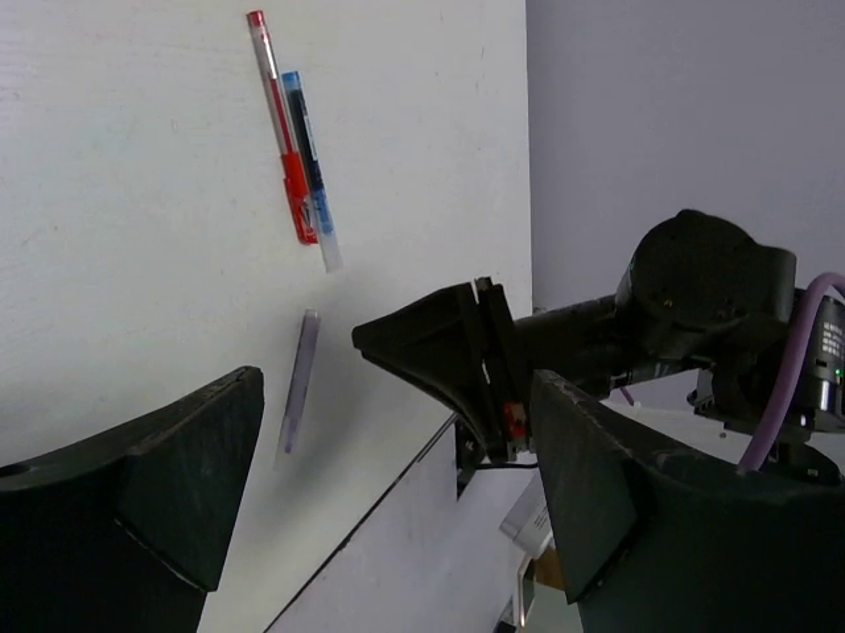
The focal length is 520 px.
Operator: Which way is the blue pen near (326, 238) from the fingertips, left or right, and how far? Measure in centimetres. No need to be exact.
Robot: Roughly 6cm left for the blue pen near (326, 238).
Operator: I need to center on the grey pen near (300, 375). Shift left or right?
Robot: Left.
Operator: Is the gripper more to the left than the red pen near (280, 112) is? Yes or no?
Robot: No.
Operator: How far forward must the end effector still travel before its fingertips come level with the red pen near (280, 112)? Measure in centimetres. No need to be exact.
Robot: 24cm from the fingertips.
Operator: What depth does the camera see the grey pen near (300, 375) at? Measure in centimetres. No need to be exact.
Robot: It's about 38cm away.
